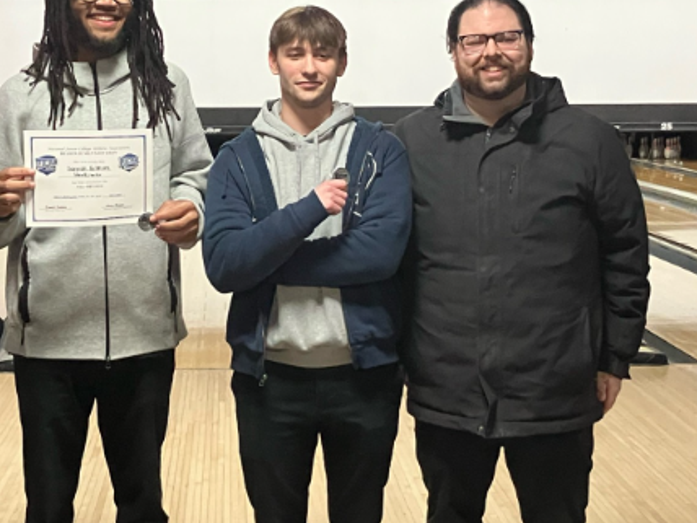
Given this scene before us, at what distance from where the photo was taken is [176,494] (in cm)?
263

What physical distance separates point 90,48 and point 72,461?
67 centimetres

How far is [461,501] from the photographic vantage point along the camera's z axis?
1.71 meters

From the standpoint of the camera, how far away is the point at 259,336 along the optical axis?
1590mm

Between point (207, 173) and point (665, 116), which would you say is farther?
point (665, 116)

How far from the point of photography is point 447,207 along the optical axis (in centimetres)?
163

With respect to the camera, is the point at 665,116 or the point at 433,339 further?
the point at 665,116

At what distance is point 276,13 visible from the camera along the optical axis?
6.12 metres

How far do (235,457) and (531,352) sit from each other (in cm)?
148

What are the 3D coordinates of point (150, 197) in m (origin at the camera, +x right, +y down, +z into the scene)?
(-0.31, -0.10, 1.59)

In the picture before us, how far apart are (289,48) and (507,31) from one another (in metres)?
0.33

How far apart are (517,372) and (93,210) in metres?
0.69

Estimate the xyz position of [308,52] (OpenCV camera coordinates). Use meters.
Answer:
(-0.06, -0.32, 1.56)

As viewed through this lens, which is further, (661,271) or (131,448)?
(661,271)

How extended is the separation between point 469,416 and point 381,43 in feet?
14.9

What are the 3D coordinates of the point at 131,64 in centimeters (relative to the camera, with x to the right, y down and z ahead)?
(-35, -32, 165)

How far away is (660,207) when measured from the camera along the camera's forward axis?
7.85 metres

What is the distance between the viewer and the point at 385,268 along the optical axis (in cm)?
156

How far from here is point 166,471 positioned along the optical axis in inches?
109

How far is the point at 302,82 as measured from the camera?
1.58 m

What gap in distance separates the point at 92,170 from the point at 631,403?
234 cm
